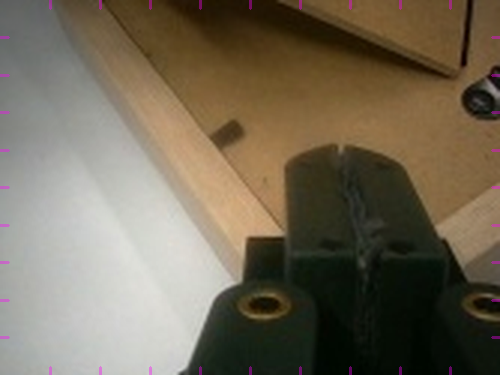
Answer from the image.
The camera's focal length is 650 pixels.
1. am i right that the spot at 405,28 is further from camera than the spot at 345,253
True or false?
true
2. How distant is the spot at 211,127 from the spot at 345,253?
66 mm
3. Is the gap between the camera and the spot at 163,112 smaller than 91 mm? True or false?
false
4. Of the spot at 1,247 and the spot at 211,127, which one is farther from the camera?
the spot at 1,247
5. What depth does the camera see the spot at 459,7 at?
145 mm
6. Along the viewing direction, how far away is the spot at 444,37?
138 mm
